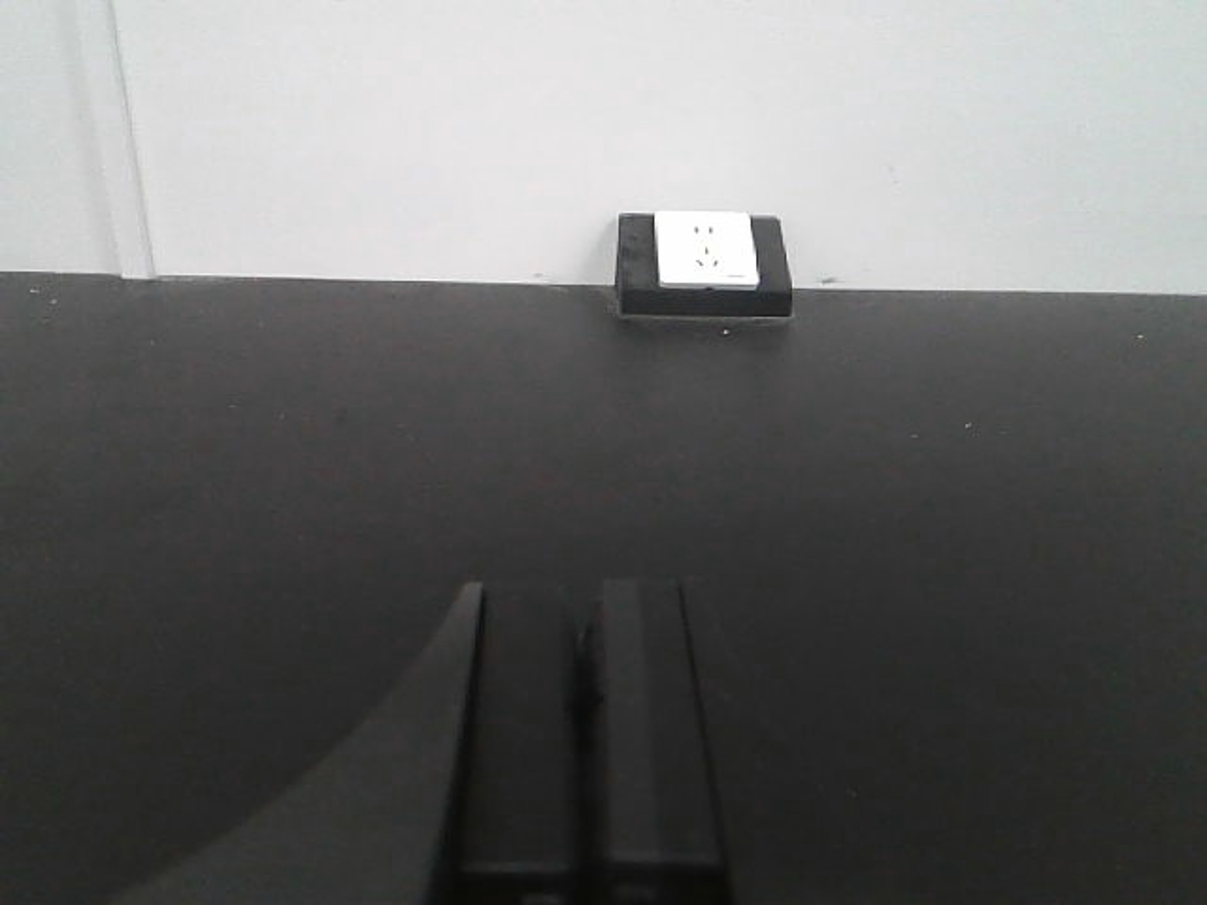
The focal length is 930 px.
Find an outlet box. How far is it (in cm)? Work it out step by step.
Location: (706, 246)
Endpoints: (657, 250), (755, 250)
Apparent span = 755 - 657 = 98 px
Real span ≈ 8.5 cm
Distance = focal length × real span / apparent span = 930 × 8.5 / 98 = 80.7 cm
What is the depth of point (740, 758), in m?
0.09
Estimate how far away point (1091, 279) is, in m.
0.88
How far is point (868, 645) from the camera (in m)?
0.40
